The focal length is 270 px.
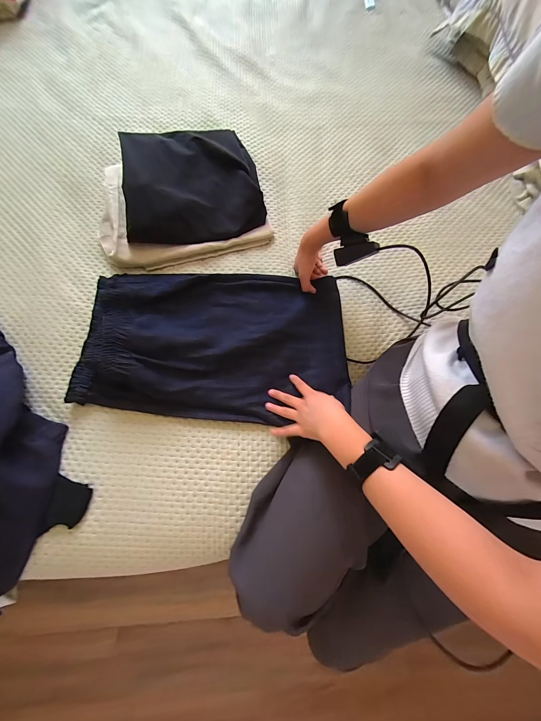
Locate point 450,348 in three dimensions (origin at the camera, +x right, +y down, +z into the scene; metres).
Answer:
(0.230, -0.015, 0.342)

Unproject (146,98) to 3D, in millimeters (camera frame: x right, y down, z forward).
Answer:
(-333, -706, 722)

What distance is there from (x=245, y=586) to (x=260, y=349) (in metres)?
0.35

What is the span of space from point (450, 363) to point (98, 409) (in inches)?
21.38

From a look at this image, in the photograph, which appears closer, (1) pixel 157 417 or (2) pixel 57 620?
(1) pixel 157 417

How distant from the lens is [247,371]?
1.587ft

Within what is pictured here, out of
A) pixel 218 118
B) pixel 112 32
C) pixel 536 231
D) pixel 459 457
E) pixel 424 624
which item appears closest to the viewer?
pixel 536 231

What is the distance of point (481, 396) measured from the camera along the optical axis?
0.29 meters

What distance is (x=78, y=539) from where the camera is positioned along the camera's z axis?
1.317ft

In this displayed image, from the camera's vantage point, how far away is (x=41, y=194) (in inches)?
24.13

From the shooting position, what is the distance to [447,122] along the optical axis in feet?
2.29

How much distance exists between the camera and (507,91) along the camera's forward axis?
7.57 inches

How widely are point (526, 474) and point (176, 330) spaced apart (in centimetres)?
50.0

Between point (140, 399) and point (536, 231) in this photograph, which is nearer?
point (536, 231)

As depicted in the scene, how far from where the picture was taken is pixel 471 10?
67.8cm

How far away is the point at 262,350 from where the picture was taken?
0.49 meters

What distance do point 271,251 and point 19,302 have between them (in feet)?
1.69

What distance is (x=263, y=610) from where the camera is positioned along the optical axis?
35.6 centimetres

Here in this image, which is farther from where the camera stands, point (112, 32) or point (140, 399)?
point (112, 32)

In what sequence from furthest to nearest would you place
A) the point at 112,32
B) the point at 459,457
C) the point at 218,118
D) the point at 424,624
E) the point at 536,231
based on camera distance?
the point at 112,32
the point at 218,118
the point at 424,624
the point at 459,457
the point at 536,231

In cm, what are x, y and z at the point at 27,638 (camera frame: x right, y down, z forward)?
(-68.4, 78.4, 75.5)

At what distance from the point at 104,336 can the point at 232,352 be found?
209mm

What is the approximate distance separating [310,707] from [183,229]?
1.26 metres
